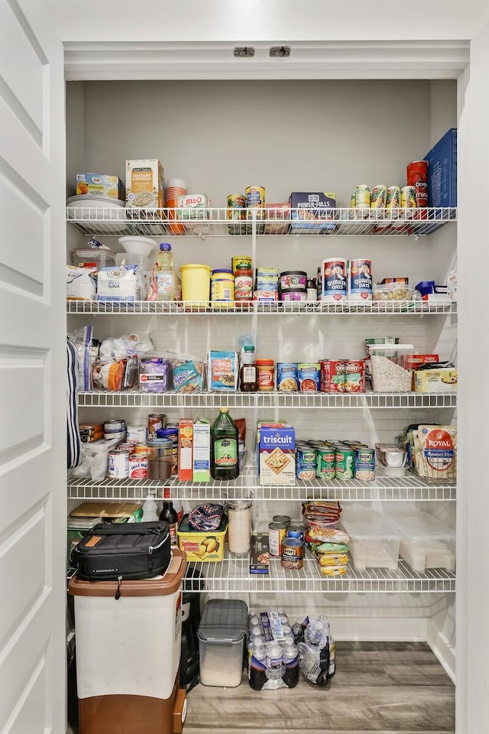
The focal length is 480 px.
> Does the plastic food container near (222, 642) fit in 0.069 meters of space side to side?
no
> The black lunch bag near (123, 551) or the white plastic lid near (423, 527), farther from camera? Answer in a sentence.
In terms of distance to the camera, between the black lunch bag near (123, 551) and the white plastic lid near (423, 527) the larger belongs to the white plastic lid.
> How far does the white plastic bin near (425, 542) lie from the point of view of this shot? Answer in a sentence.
Relative to the camera, the white plastic bin near (425, 542) sits at a depth of 1.97 meters.
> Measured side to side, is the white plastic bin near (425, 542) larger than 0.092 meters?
yes
